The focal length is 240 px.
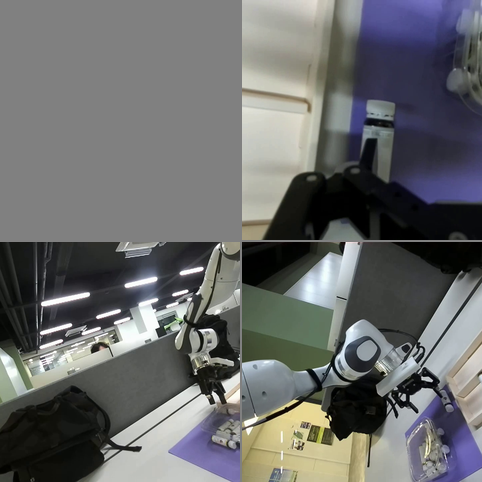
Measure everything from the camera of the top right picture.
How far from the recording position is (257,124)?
176mm

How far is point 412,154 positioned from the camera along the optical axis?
21.7 cm

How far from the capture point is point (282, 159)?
0.597ft

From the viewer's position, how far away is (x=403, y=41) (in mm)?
209

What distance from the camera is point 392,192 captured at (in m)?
0.09

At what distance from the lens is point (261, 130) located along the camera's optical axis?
176 millimetres

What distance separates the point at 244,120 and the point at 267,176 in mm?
41

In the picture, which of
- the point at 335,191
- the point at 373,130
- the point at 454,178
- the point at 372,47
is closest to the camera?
the point at 335,191

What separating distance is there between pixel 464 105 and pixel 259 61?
0.18 m

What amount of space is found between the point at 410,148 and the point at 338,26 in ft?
0.38

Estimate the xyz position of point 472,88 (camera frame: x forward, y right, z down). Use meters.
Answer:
(0.204, 0.097, -0.028)

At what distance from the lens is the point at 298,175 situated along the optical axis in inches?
4.51

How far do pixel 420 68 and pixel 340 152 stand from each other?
0.334ft

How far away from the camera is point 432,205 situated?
84mm

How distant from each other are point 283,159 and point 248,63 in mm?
68

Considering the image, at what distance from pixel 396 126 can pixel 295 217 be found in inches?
5.32

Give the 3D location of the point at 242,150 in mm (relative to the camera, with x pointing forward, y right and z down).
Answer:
(173, -77, 20)

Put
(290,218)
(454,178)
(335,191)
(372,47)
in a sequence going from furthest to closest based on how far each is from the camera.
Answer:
(454,178)
(372,47)
(335,191)
(290,218)

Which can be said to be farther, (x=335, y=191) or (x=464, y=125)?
(x=464, y=125)

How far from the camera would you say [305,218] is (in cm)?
8.8

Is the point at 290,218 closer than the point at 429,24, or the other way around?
the point at 290,218

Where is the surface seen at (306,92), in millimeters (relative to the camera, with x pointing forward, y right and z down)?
(184, -39, -20)

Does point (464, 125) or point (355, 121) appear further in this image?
point (464, 125)
